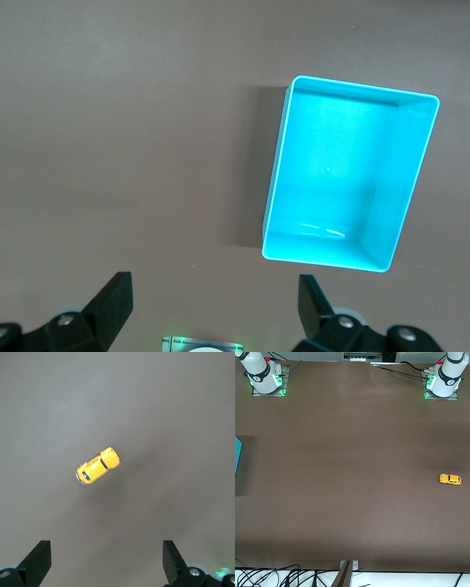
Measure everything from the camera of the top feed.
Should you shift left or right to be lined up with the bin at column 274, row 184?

Right, I think.

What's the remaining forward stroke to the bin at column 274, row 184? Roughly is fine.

Close to 337 mm.

